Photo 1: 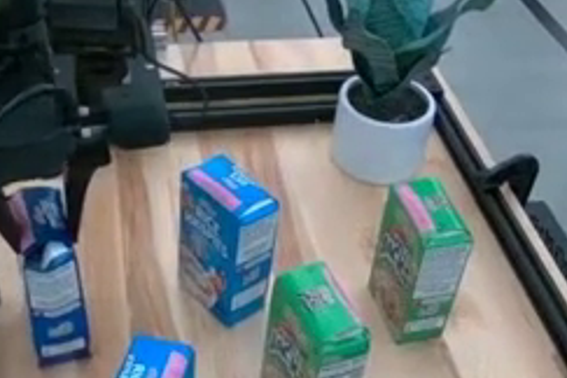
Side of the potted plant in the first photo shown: right.
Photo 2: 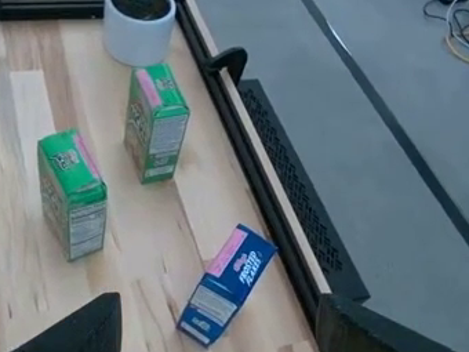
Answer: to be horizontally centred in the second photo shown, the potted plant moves right.
